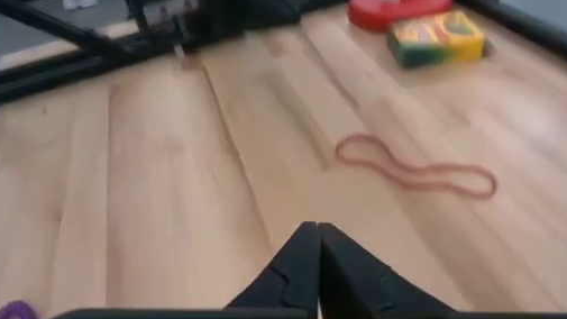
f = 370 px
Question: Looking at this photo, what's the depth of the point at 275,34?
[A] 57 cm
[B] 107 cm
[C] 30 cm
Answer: A

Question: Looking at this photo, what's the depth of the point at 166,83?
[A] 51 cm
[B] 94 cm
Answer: A

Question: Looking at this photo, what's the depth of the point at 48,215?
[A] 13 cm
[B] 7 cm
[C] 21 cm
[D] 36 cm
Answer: D

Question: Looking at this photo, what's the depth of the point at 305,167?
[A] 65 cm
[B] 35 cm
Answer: B

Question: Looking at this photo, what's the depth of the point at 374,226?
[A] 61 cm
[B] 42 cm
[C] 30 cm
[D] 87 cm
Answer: C

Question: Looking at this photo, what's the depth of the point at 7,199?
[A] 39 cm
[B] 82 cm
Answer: A

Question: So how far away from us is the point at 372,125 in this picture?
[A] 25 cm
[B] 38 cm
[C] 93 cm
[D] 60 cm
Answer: B

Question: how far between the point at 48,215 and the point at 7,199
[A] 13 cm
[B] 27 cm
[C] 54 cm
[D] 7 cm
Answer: D

